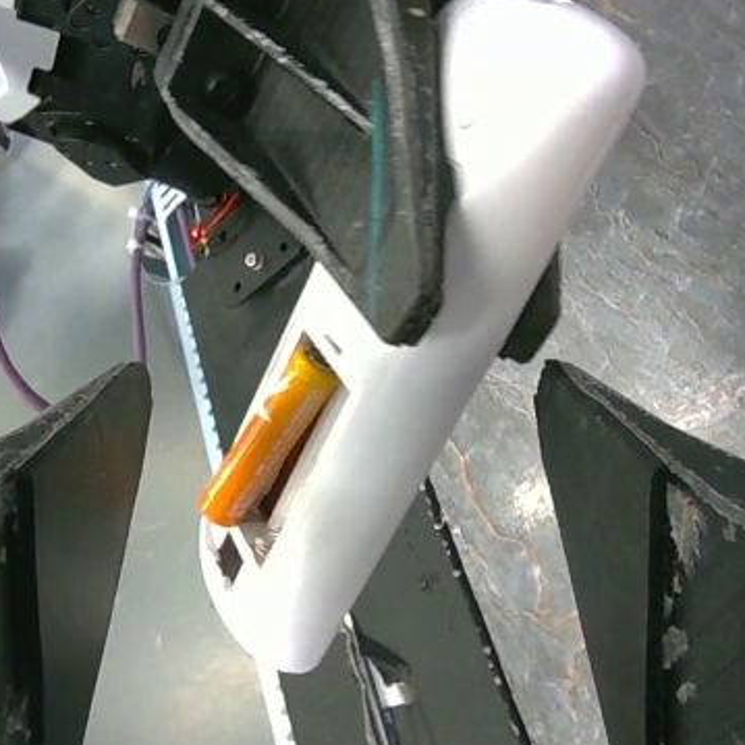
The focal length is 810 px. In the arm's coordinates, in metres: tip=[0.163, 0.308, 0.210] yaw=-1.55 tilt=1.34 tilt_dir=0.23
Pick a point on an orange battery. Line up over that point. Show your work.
Orange battery: pixel (272, 438)
Where the gripper would land: (339, 376)
Offset right in the picture ≈ -0.021 m
Offset up in the picture ≈ -0.008 m
Picture right, in the arm's axes = (cos(yaw), sin(yaw)) = (cos(-1.55), sin(-1.55)) = (0.021, -1.000)
Picture up, in the arm's axes = (-sin(yaw), cos(yaw)) = (1.000, 0.021)
Move = offset right × picture right + offset up × picture up = -0.021 × (0.021, -1.000) + (-0.008) × (1.000, 0.021) = (-0.008, 0.021) m
New position = tip + move = (0.163, 0.308) + (-0.008, 0.021) = (0.155, 0.329) m
Distance to move = √((-0.008)² + 0.021²) = 0.022 m
Lined up already (within 0.02 m)? 0.022 ≥ 0.02, so no
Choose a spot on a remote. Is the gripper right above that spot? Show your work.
Remote: pixel (503, 191)
Where the gripper would land: (339, 376)
Offset right in the picture ≈ 0.040 m
Offset up in the picture ≈ 0.021 m
Picture right, in the arm's axes = (cos(yaw), sin(yaw)) = (cos(-1.55), sin(-1.55)) = (0.021, -1.000)
Picture up, in the arm's axes = (-sin(yaw), cos(yaw)) = (1.000, 0.021)
Move = offset right × picture right + offset up × picture up = 0.040 × (0.021, -1.000) + 0.021 × (1.000, 0.021) = (0.022, -0.040) m
New position = tip + move = (0.163, 0.308) + (0.022, -0.040) = (0.185, 0.268) m
Distance to move = √(0.022² + (-0.040)²) = 0.046 m
Lined up (within 0.02 m)? 0.046 ≥ 0.02, so no
